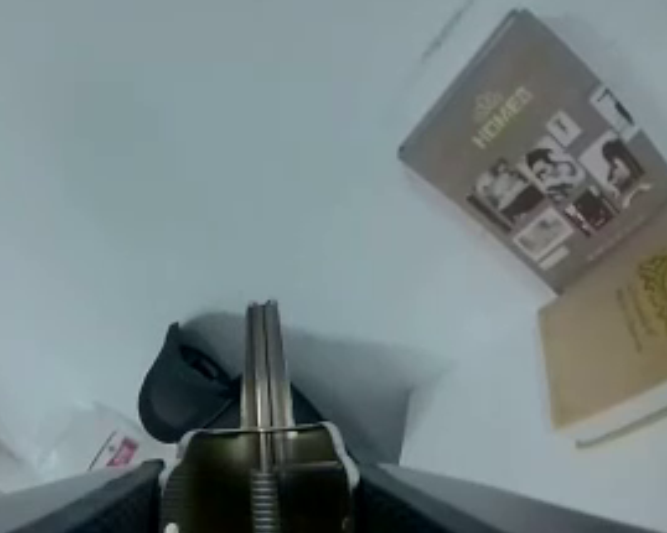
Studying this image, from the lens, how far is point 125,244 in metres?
0.582

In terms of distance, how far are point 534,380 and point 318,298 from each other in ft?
1.001

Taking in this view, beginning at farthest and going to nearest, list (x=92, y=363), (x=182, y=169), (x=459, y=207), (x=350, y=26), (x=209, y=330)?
(x=92, y=363) > (x=209, y=330) > (x=182, y=169) > (x=459, y=207) > (x=350, y=26)

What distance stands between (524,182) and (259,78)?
289 mm

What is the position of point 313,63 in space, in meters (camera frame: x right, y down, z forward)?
(-0.014, -0.208, 0.362)

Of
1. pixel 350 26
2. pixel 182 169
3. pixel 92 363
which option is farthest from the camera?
pixel 92 363

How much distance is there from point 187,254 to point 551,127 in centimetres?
50.0

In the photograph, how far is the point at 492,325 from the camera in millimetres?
499

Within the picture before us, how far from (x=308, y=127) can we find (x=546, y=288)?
13.31 inches

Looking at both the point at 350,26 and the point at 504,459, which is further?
the point at 504,459

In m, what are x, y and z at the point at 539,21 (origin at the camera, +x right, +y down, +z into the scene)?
(0.172, -0.195, 0.267)

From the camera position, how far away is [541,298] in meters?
0.453

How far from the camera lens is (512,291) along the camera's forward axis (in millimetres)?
461

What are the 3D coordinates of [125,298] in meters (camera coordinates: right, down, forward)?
(-0.416, 0.062, 0.674)

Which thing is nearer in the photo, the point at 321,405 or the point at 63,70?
the point at 63,70

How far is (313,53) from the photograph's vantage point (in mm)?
356

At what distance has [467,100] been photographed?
0.321 m

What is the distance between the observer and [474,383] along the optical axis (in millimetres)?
524

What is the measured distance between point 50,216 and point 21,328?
2.103 feet

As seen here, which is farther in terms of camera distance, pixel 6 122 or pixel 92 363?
pixel 92 363

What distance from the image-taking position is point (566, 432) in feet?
0.965

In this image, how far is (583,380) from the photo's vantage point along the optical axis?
0.304 metres

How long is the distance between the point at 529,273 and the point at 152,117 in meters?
0.506
